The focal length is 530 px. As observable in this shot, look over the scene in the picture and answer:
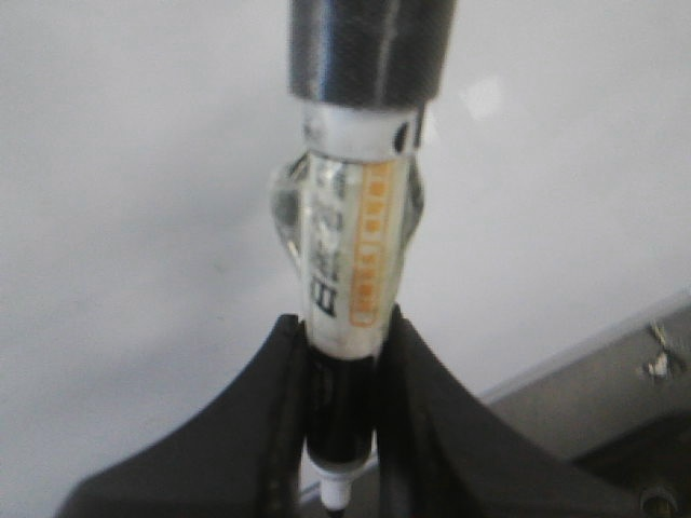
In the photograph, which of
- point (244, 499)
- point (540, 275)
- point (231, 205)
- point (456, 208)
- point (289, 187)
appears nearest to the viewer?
point (244, 499)

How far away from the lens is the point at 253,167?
0.19 meters

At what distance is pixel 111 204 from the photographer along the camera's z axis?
0.598 ft

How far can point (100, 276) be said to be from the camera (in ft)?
0.65

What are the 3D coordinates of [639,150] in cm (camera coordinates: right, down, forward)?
(14.0, -4.1, 25.7)

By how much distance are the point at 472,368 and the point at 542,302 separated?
0.185ft

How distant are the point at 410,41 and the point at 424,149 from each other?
0.476 feet

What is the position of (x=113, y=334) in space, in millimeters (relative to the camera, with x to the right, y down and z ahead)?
(-94, 39, 217)

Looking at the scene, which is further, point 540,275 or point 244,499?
point 540,275

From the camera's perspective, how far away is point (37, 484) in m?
0.26

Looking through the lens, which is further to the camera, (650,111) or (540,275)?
(540,275)

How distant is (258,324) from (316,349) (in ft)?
0.48

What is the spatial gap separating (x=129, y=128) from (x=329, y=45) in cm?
11.8

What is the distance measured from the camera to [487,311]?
290 millimetres

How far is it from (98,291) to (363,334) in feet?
0.47

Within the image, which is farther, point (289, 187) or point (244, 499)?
point (289, 187)

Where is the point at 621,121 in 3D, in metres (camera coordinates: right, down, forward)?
(0.123, -0.052, 0.240)

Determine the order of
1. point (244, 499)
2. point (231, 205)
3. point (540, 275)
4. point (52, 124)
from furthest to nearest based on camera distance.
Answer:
1. point (540, 275)
2. point (231, 205)
3. point (52, 124)
4. point (244, 499)

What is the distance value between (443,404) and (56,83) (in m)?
0.14

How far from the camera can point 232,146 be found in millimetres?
184

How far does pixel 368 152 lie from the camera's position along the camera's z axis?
0.263 ft

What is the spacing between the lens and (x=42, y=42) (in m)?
0.15

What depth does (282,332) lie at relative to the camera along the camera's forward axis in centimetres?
10.3
